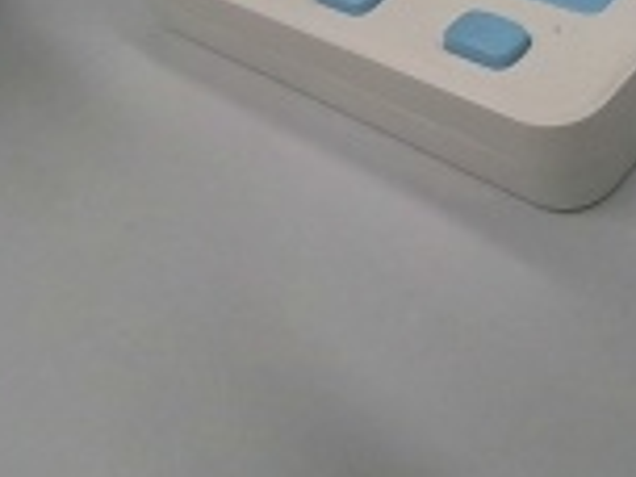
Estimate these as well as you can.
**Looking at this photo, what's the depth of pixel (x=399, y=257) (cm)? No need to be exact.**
roughly 20cm

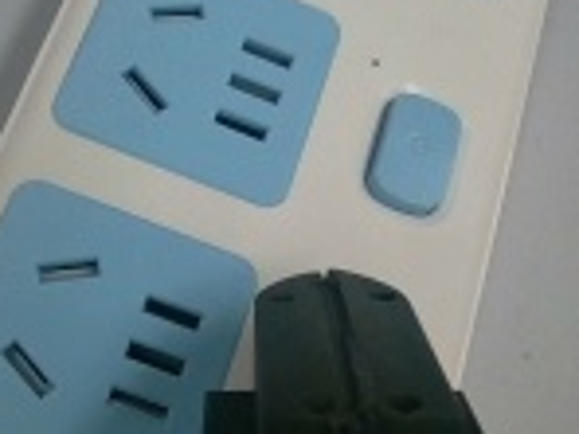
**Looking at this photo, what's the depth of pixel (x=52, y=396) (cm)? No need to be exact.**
roughly 10cm

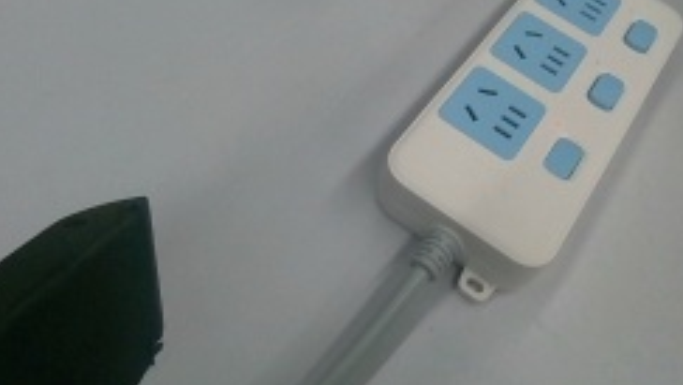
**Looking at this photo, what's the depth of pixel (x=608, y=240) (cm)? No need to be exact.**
roughly 25cm

